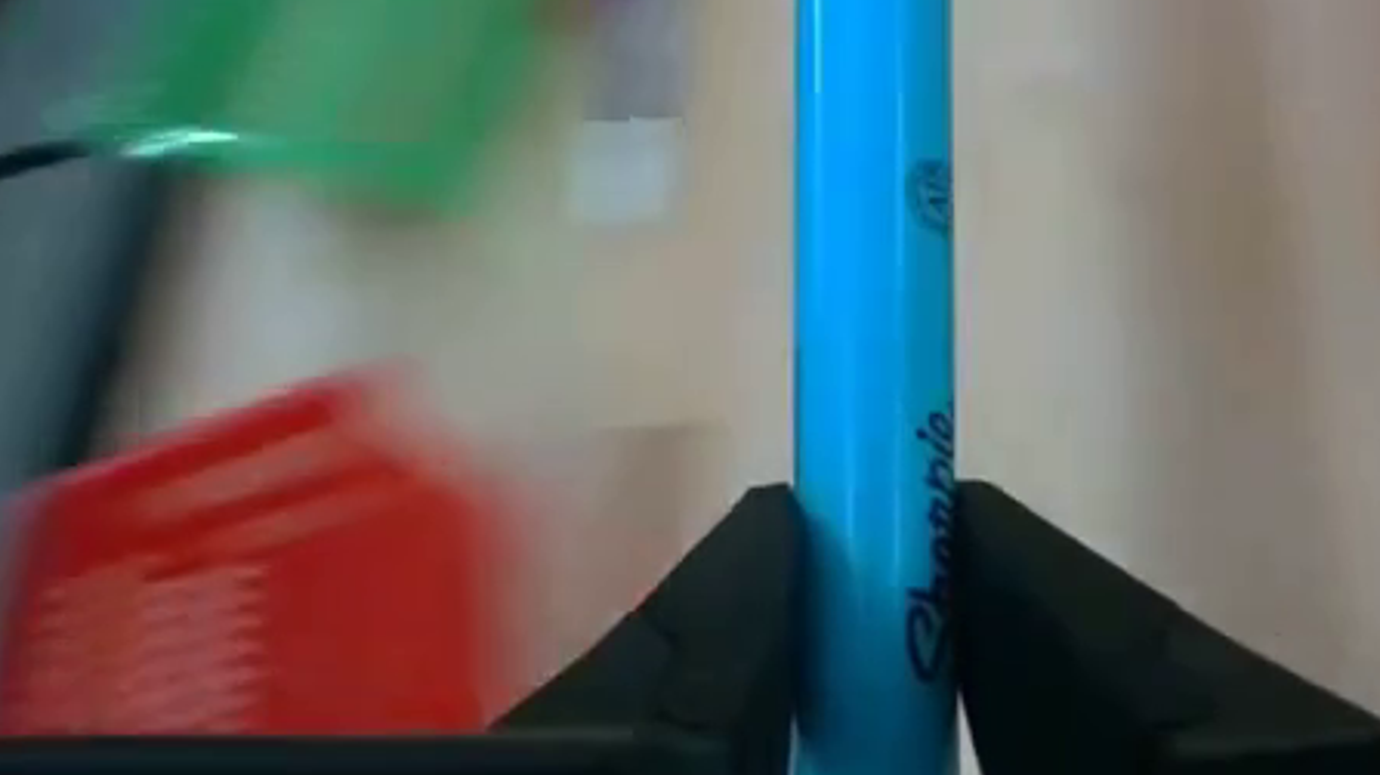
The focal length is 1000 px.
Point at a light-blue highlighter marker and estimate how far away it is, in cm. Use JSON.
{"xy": [875, 7], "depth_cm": 10.1}
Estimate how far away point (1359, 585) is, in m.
0.174
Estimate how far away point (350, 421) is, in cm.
22.2
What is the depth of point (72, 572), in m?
0.247
